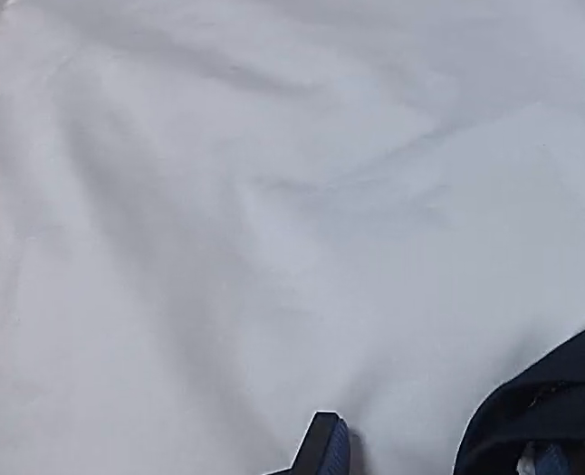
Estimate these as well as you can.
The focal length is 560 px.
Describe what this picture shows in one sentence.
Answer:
A pale, creased, cloth-like surface fills most of the view, with a dark navy item at the lower right and part of a robot's gripper at the bottom edge.
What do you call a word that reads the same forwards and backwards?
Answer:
A palindrome
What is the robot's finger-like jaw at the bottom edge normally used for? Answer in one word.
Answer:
Grasping
Estimate the true distance between the point at (178, 72) and the point at (267, 155).
Answer:
62 millimetres
How much is the distance from the point at (522, 186) to the point at (282, 237)?
Answer:
71 millimetres
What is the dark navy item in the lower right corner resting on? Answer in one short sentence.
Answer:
The dark navy item is on a pale, wrinkled surface.
